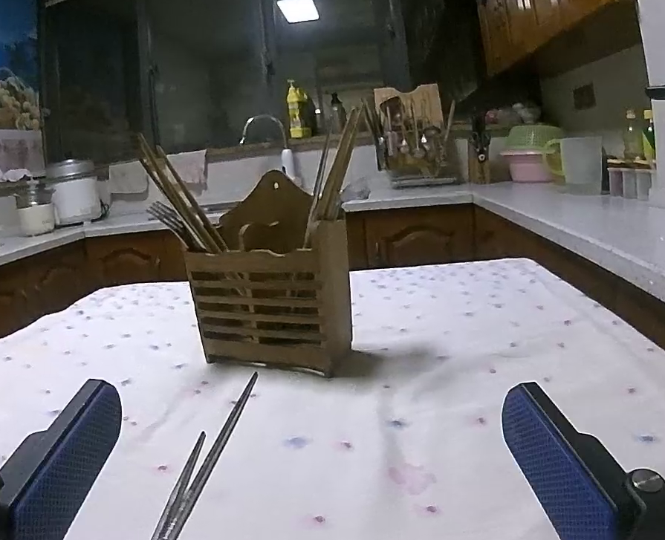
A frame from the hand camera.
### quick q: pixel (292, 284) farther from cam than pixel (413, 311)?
No

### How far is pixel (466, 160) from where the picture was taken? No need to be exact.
Maybe 1855 mm.

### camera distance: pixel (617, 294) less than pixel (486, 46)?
Yes

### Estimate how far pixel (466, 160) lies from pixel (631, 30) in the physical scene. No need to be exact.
approx 992 mm

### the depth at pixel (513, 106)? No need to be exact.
It's 1883 mm away.

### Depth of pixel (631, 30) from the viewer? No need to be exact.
I'd estimate 908 mm.

